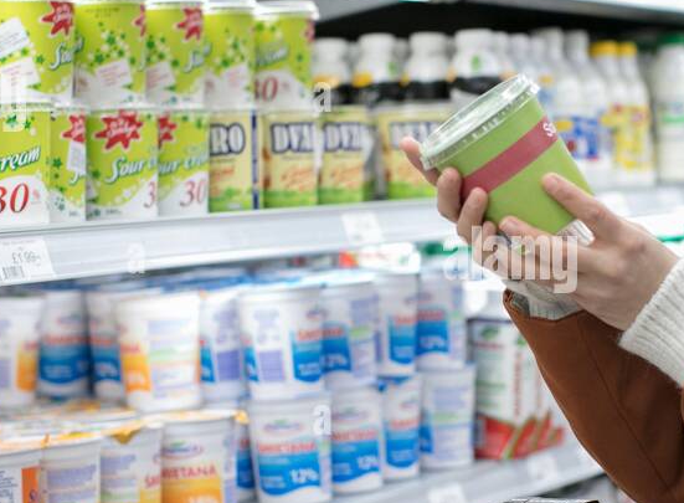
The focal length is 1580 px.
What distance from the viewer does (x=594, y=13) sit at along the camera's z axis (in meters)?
3.48

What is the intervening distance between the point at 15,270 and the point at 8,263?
0.03 feet

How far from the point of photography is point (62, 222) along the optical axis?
193 cm

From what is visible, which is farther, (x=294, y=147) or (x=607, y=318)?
(x=294, y=147)

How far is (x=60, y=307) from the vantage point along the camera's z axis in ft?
7.66

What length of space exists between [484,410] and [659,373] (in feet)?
4.05

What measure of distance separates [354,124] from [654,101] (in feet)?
3.53

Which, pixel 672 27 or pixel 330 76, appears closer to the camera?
pixel 330 76

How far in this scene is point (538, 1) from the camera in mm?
3135

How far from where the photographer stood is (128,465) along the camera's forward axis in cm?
204

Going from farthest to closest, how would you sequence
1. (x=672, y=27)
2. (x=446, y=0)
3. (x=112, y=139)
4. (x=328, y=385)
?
1. (x=672, y=27)
2. (x=446, y=0)
3. (x=328, y=385)
4. (x=112, y=139)

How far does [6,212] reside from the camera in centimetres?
186

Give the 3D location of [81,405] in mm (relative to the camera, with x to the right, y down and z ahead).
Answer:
(-361, 216, 2247)

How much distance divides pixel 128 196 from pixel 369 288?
52 centimetres

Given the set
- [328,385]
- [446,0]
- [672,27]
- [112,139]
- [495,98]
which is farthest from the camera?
[672,27]

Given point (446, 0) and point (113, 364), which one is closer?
point (113, 364)

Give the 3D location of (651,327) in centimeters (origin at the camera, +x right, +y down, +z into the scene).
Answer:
(25, 6, 125)

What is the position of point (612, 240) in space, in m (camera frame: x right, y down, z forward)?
(0.22, -0.01, 1.25)

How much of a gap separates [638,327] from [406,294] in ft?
4.18

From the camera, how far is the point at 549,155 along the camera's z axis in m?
1.27

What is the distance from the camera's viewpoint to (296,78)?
2.32m

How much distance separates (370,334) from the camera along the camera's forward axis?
2.42 m

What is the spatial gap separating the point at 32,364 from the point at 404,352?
0.57m
